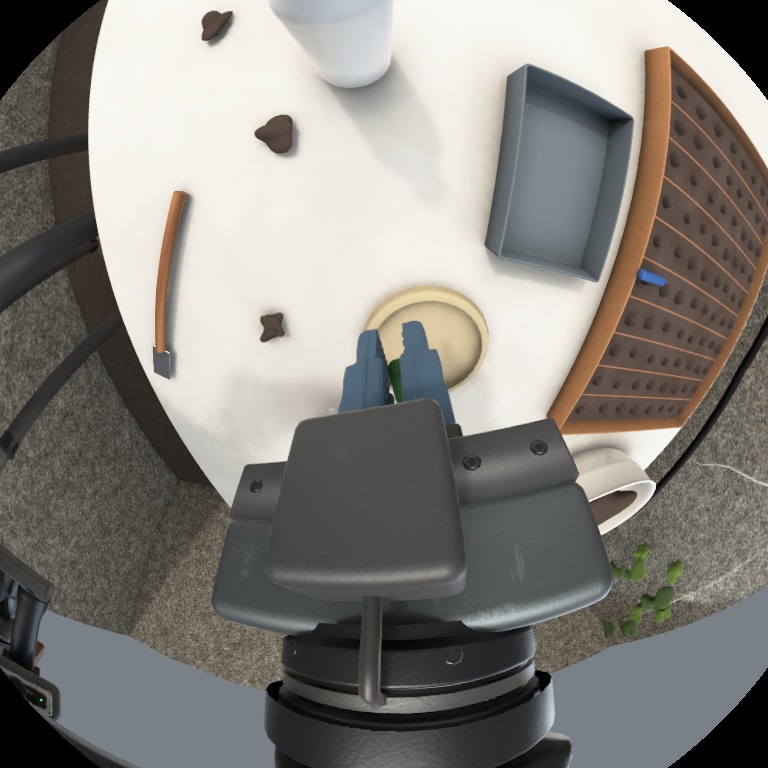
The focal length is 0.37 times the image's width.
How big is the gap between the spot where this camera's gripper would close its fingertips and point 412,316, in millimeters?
177

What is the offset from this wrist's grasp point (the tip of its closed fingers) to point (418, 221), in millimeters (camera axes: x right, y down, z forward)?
(28, -142, 98)

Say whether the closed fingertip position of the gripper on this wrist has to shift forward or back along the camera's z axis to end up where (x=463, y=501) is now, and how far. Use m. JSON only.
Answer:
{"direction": "back", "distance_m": 0.098}

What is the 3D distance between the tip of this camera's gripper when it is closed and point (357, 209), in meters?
0.179

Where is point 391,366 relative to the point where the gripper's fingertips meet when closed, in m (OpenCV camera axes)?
(-0.002, 0.011, -0.002)

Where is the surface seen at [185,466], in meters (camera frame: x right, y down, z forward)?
(-1.690, 0.703, 1.978)

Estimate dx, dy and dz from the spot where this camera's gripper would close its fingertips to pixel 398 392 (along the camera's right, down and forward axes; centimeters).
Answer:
(0.2, 2.5, 0.6)

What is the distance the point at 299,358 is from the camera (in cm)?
36.5

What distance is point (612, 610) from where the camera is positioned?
1.133 m

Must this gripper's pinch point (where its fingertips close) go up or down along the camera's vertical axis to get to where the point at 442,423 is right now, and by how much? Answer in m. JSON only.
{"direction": "down", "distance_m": 0.028}

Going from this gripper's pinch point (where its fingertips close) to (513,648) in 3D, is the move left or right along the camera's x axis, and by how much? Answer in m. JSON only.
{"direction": "right", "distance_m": 0.018}

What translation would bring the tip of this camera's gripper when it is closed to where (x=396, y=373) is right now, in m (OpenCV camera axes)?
(0.001, 0.015, -0.003)

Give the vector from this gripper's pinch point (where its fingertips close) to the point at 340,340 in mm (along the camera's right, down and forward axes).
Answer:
(-59, -33, 191)

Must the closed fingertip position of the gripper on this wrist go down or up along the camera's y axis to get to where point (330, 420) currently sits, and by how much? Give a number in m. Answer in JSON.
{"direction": "down", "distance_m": 0.028}

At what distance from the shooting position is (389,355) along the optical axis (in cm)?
35.7

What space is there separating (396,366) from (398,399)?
0.023 m

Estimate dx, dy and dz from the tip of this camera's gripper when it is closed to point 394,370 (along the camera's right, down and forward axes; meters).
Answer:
(0.000, 0.013, -0.003)

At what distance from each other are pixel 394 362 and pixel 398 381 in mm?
11

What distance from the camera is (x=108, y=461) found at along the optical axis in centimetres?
129.4
